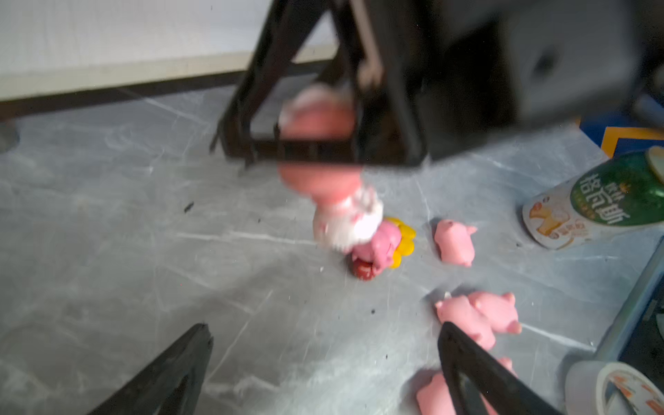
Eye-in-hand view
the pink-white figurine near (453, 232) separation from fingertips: 8 inches
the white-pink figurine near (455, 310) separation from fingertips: 6 inches
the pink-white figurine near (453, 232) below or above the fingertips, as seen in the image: above
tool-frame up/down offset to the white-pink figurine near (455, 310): down 3 inches
